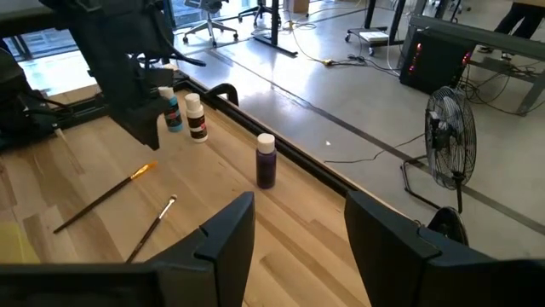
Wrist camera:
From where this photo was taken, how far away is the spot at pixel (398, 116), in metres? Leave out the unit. 2.291
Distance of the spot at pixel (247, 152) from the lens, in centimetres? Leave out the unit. 55.6
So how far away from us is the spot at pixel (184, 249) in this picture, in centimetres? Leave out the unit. 6.1
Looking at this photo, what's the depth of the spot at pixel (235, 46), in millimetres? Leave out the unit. 3369
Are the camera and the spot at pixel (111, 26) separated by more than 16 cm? Yes
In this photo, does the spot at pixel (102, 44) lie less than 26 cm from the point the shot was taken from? No
